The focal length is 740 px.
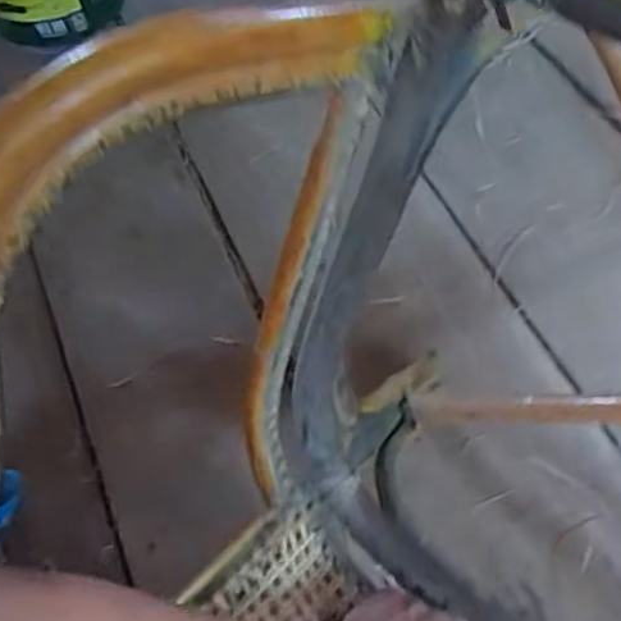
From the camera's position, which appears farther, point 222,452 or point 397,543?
point 222,452

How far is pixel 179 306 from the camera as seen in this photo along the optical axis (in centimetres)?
103.9

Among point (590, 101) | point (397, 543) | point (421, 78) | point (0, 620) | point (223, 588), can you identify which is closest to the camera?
point (0, 620)

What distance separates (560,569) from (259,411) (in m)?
0.475

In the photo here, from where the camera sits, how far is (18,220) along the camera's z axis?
0.984 feet

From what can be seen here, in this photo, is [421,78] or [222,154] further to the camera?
[222,154]

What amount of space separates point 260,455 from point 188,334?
46.1cm

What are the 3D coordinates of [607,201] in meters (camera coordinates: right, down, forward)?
(0.441, -0.161, 1.079)

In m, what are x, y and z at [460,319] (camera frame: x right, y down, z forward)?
(0.195, 0.011, 0.968)

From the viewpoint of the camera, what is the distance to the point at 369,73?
1.382ft

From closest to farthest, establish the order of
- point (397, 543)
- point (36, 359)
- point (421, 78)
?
point (421, 78) → point (397, 543) → point (36, 359)

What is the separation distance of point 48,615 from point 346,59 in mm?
312

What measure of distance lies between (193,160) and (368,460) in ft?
2.175

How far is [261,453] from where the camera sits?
58.4 cm

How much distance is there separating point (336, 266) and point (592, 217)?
0.695m

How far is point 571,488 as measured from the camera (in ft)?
2.911

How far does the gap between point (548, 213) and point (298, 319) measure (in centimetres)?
67.0

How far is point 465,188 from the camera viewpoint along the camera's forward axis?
109.0 cm

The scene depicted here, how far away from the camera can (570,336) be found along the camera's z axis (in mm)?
1039

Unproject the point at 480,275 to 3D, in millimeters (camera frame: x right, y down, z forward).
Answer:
(231, -48, 1003)

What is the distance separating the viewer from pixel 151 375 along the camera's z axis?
1000 millimetres

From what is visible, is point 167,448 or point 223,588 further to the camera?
point 167,448

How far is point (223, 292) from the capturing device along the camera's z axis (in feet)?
3.431
